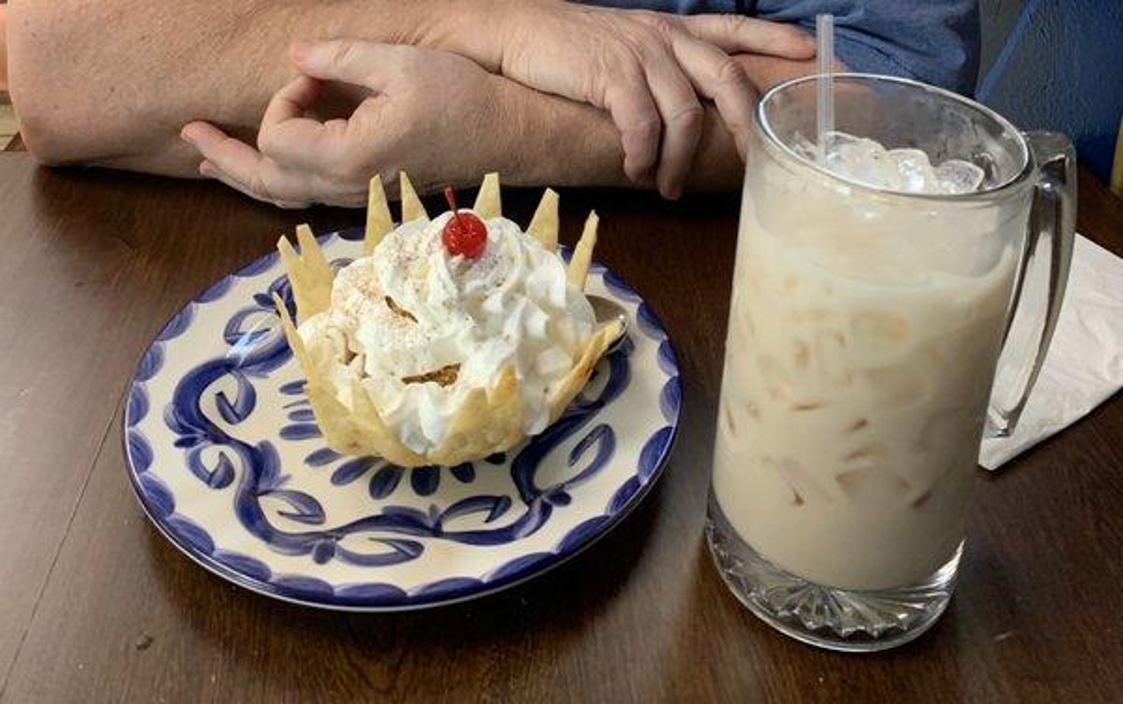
Prompt: Work out how long the blue and white plate at column 367, row 506 is. Tell me briefly.
Response: 183 millimeters or so.

Prompt: Work out how long the glass mug at column 875, row 356 is. Tell me briefly.
Response: 176 millimeters or so.

Prompt: will need to grip the dessert at column 442, row 328, how wide is it
Tell me briefly.
Response: Probably around 115 millimeters.

Prompt: Could you tell me the width of the fried tortilla bowl at column 480, row 403? Answer in a sentence.
Response: My estimate is 112 millimeters.

Prompt: How broad is the white straw at column 824, row 79? Tell me briefly.
Response: Roughly 6 millimeters.

Prompt: Need depth of the fried tortilla bowl at column 480, row 403 from the camera. Answer in a sentence.
Response: It's roughly 556 millimeters from the lens.

Prompt: How much is the distance from the blue and white plate at column 367, row 506 to the glass mug at column 875, row 356? Answer in a sentence.
Response: They're about 184 millimeters apart.

